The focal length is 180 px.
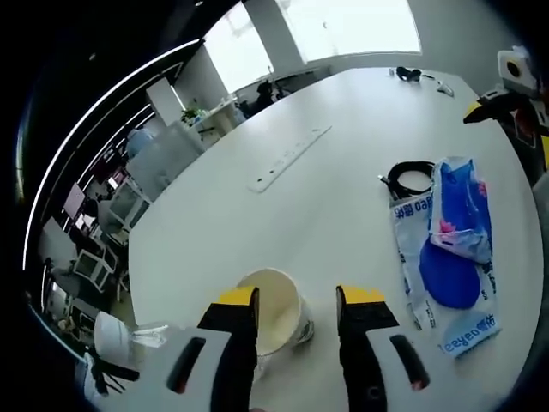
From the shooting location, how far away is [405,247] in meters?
0.184

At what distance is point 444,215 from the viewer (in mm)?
164

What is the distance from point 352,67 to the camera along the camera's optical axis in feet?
5.644

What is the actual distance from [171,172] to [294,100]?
2.667ft

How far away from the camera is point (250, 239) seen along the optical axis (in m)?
0.297

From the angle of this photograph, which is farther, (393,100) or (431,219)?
(393,100)

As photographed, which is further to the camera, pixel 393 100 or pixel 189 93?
pixel 189 93

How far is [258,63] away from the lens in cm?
248.4

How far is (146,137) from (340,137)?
235.7 cm

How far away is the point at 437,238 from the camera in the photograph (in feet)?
0.497

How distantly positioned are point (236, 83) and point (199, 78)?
155.9 cm

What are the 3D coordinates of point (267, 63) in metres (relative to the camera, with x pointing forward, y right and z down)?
(2.412, -0.439, -2.604)

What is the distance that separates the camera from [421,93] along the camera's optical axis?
495 mm

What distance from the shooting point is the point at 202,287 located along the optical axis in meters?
0.261

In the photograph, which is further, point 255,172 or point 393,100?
point 393,100

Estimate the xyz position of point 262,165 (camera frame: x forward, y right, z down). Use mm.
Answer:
(455, -77, -119)

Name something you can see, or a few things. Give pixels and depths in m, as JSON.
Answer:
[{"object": "white table", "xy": [343, 129], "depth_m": 0.442}]

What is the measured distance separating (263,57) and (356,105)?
3.015 metres
